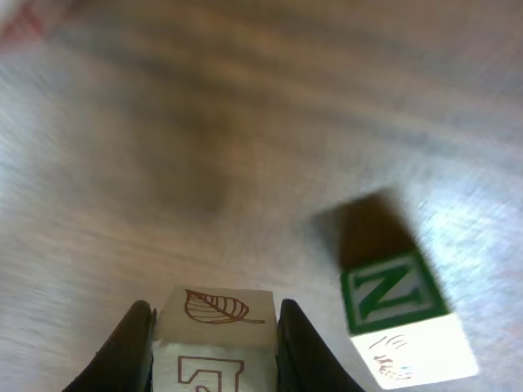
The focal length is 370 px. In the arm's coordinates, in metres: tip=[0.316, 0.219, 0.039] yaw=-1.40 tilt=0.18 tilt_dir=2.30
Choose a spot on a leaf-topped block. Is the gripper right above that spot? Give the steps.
Leaf-topped block: pixel (215, 334)
Spot straight below the gripper: (212, 321)
Error right in the picture ≈ 0.003 m
Error up in the picture ≈ 0.010 m (measured parallel to the ground, though from here the point appears below the landing spot)
Picture right, in the arm's axes = (cos(yaw), sin(yaw)) = (cos(-1.40), sin(-1.40)) = (0.170, -0.985)
Picture up, in the arm's axes = (-sin(yaw), cos(yaw)) = (0.985, 0.170)
Move = error right · picture right + error up · picture up = 0.003 · (0.170, -0.985) + 0.010 · (0.985, 0.170) = (0.010, -0.001) m
Target = tip + move = (0.316, 0.219) + (0.010, -0.001) = (0.326, 0.218) m
Distance to move = √(0.010² + (-0.001)²) = 0.010 m
Lined up (within 0.02 m)? 0.010 < 0.02, so yes
